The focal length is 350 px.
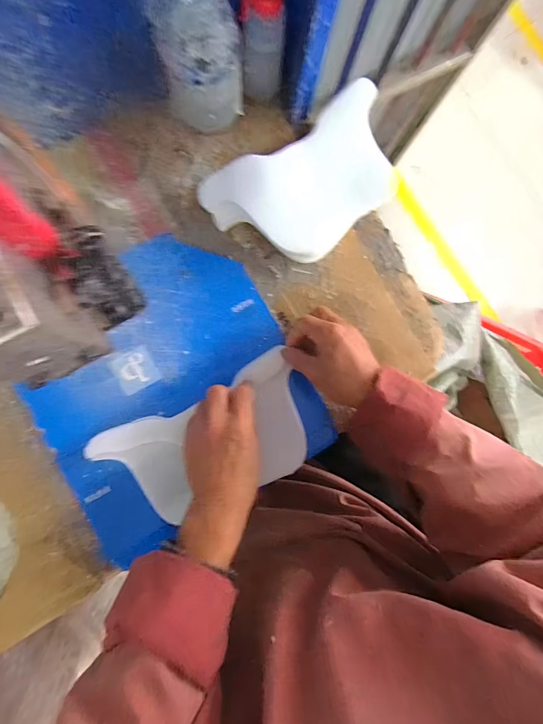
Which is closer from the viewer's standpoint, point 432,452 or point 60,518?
point 432,452

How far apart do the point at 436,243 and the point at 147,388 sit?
1.11m

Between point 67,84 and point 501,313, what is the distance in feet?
4.74

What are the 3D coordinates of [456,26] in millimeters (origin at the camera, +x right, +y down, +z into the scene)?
(375, -679, 702)

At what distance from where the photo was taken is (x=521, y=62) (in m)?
1.25

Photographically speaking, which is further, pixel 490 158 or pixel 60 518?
pixel 490 158

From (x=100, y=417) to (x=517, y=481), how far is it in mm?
428

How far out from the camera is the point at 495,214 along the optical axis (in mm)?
1353

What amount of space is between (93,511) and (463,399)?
0.94 metres

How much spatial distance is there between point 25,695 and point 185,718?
1.243 feet

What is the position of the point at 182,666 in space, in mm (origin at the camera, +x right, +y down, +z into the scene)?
(-67, 229, 260)

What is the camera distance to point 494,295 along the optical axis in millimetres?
1335

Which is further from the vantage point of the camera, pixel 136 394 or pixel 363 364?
pixel 136 394

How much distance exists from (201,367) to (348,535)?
264 mm

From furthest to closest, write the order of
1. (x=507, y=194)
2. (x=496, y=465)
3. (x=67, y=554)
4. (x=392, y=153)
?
(x=507, y=194) > (x=392, y=153) > (x=67, y=554) > (x=496, y=465)

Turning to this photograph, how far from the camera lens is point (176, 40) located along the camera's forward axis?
329 mm

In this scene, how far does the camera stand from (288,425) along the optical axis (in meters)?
0.41

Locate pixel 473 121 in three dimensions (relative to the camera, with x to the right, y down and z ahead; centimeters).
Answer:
(79.3, -94.2, 135.8)

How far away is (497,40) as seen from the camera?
4.012ft

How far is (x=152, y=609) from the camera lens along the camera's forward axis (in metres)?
0.26

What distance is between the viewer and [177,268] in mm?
421

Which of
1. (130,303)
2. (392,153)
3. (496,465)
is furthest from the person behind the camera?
(392,153)

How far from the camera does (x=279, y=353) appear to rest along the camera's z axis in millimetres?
416
